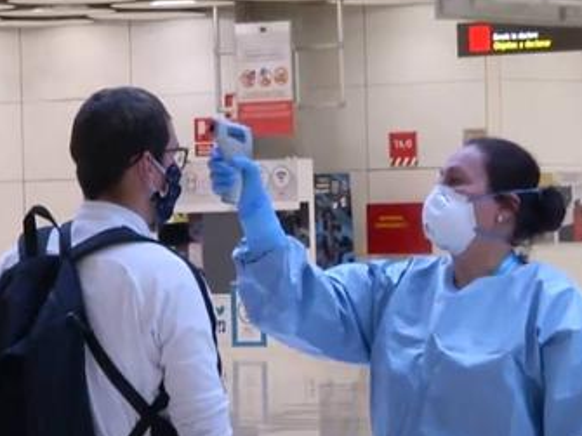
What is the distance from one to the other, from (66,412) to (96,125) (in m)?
0.54

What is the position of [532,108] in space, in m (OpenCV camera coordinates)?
(3.09, -1.40, 28.59)

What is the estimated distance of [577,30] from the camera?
24.7 meters

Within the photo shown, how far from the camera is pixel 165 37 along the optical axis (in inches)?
1172

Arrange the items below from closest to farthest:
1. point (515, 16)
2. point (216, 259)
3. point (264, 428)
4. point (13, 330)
point (13, 330), point (264, 428), point (515, 16), point (216, 259)

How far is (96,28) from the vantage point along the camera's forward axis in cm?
3016

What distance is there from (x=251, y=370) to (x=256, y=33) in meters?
5.05

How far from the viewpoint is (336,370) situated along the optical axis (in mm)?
23797

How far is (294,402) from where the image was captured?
64.6 ft

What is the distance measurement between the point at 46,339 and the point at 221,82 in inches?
980

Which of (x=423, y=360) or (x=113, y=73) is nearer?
(x=423, y=360)

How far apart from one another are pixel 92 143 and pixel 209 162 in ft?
1.60

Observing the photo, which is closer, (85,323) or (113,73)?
(85,323)

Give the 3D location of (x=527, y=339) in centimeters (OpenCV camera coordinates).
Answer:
(45, 23, 429)

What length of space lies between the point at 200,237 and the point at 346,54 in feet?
13.2

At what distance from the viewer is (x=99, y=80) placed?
3016 cm

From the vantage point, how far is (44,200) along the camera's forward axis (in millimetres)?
30196

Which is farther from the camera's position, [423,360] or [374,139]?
[374,139]

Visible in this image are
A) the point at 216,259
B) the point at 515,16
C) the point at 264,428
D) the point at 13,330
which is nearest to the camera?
the point at 13,330

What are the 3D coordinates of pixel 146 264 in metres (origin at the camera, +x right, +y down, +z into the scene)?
(-0.25, 0.08, 3.92)

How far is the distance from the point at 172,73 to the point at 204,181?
391 centimetres

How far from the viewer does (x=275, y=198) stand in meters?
26.2

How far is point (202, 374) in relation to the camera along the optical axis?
12.7ft
